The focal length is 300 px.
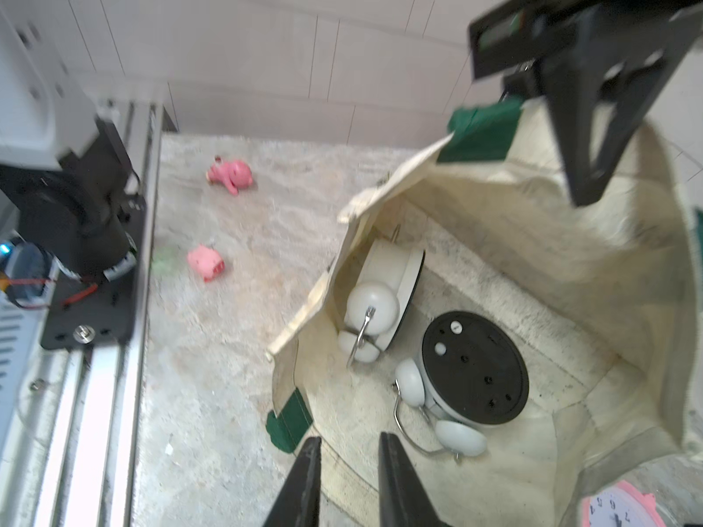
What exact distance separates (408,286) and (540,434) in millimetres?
232

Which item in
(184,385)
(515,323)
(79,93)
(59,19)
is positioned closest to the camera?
(79,93)

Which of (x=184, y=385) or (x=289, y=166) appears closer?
(x=184, y=385)

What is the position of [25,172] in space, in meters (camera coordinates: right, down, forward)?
(-0.242, -0.063, 0.223)

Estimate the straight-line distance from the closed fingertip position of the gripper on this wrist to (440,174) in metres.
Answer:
0.156

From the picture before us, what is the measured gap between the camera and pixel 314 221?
1.571 ft

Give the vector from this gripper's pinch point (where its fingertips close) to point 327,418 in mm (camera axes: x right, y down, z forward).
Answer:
(-27, 96, 209)

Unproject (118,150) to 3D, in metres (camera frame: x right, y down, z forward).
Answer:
(-0.222, -0.100, 0.286)

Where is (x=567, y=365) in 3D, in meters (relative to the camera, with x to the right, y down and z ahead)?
(0.247, 0.109, 0.330)

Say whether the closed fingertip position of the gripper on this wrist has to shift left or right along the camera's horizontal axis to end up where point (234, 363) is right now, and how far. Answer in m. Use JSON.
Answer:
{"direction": "left", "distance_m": 0.129}

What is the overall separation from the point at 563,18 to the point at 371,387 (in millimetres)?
318

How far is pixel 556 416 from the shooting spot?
333 millimetres

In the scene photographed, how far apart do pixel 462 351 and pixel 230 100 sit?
0.570 meters

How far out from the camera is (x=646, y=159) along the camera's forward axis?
6.23 inches

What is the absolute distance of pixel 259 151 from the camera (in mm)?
552

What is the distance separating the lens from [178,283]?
1.190 ft

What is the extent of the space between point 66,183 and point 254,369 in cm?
22.3

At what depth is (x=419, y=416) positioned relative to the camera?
12.97 inches

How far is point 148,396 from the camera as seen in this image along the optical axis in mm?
285

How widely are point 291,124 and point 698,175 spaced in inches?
27.29

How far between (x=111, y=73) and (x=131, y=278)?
36.9cm

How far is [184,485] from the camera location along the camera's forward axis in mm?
252

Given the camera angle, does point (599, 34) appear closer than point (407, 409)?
Yes

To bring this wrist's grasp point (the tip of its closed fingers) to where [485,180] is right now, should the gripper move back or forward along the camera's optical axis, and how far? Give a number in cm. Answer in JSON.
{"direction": "forward", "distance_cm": 9.8}

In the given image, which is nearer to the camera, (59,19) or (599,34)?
(599,34)

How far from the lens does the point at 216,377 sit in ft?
1.016

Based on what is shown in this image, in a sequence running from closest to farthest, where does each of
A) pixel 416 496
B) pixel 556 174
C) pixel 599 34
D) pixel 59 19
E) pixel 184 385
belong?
pixel 416 496, pixel 599 34, pixel 556 174, pixel 184 385, pixel 59 19
